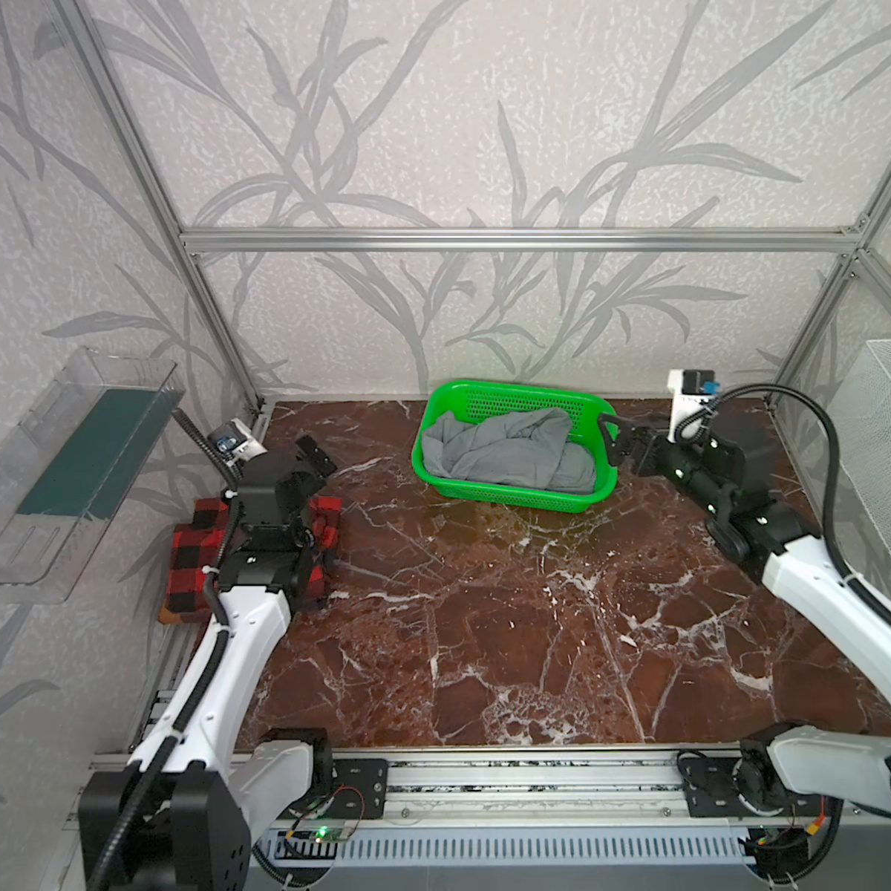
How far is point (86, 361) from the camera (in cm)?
77.8
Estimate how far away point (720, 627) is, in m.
0.914
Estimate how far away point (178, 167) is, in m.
0.887
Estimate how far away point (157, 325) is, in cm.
94.7
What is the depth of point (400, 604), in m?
0.940
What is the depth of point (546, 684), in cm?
85.3
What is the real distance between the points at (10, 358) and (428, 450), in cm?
59.6
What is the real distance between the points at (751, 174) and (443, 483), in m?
0.746
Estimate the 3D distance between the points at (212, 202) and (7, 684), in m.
0.767
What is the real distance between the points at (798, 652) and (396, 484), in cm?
76.7
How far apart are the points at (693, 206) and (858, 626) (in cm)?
75.2
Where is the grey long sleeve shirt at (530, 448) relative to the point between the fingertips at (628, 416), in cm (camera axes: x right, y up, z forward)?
-11.8, -4.7, 31.2
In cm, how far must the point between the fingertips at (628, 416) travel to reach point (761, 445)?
23.2
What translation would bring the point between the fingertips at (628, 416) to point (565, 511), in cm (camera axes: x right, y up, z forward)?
-5.5, -16.5, 25.8
